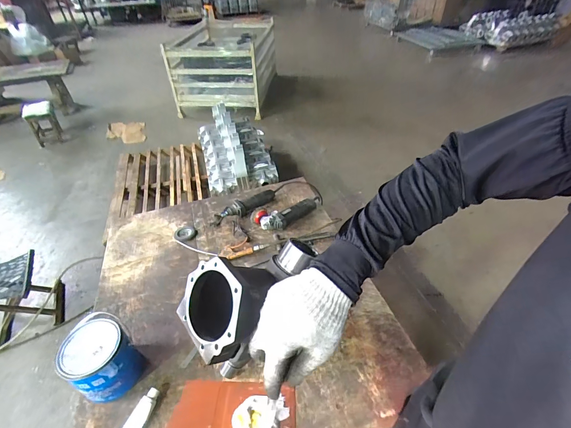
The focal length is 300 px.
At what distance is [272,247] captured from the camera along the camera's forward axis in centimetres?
119.5

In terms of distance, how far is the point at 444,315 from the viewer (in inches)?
58.67

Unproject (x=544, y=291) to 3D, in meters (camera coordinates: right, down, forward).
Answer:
(0.206, 0.062, 0.242)

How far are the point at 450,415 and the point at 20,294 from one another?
1.738 meters

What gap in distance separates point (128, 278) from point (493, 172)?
3.887 feet

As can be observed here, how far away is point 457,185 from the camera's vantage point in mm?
348

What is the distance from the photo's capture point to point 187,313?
678mm

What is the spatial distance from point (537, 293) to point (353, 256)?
0.511 feet

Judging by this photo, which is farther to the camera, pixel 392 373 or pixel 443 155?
pixel 392 373

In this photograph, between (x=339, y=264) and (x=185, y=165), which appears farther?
(x=185, y=165)

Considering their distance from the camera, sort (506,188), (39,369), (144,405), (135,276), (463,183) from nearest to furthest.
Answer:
(506,188)
(463,183)
(144,405)
(135,276)
(39,369)

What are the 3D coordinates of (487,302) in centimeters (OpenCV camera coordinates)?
(98.7, 43.2, 148.6)

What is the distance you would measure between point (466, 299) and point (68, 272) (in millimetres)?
2200

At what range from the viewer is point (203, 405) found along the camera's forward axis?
40.8 centimetres

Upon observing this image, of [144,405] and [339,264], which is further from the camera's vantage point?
[144,405]

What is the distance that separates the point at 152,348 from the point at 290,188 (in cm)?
91.2

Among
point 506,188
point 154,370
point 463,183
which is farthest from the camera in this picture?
point 154,370

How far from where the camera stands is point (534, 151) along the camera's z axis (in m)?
0.269

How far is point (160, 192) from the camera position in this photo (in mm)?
2425

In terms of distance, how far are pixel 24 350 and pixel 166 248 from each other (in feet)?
3.064

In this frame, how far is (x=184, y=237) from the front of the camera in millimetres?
1287

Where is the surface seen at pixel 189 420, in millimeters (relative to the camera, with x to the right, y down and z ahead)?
(-124, 267, 393)

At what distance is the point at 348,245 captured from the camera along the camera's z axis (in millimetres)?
336
